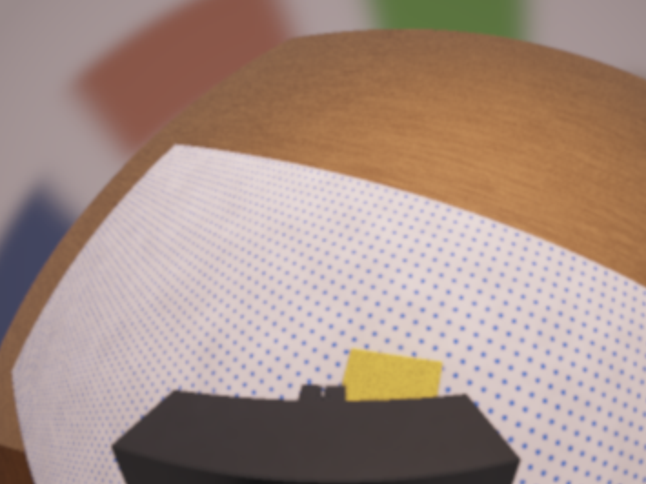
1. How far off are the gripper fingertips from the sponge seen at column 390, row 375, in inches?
5 inches
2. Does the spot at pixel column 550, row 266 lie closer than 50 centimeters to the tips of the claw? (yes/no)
yes
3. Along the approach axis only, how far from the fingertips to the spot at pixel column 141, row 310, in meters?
0.29 meters
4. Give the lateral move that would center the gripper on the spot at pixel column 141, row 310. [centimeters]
left by 33 centimeters
